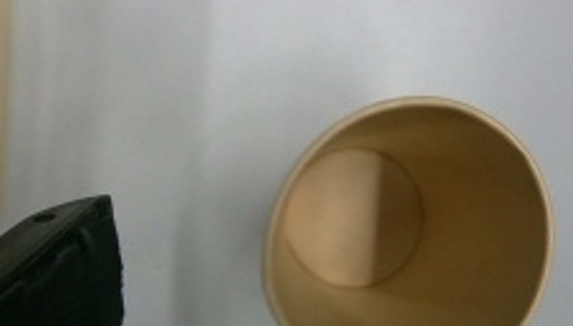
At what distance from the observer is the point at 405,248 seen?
207 millimetres

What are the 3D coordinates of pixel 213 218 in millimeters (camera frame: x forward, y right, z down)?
(207, -27, 21)

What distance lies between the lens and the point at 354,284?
0.206m

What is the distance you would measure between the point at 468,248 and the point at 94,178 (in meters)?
0.133

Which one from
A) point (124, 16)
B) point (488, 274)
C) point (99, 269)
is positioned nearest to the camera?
point (99, 269)

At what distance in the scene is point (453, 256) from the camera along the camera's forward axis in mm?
178

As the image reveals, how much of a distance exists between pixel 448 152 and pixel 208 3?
0.338 ft

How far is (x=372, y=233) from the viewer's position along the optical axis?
0.208 meters

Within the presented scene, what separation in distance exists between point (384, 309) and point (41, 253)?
134 millimetres

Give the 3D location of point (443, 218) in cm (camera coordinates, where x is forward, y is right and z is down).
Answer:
(19.1, 5.6, 2.0)

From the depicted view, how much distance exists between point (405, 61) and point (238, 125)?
69mm

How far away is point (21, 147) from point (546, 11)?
206 mm

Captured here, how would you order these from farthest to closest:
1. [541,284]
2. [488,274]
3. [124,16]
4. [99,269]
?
[124,16], [488,274], [541,284], [99,269]

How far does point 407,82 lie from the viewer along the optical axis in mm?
213

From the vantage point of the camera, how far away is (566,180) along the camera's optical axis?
8.54 inches

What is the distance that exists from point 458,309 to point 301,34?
11.5cm

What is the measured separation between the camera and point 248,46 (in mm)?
208

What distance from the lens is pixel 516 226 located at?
14.5cm

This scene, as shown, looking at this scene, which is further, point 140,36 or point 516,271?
point 140,36

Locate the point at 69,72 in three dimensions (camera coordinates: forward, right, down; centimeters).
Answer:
(20.4, -7.6, -3.2)

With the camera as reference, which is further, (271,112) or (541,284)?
(271,112)

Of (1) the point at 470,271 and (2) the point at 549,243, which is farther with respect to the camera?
(1) the point at 470,271

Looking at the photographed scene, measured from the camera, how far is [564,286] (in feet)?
0.712
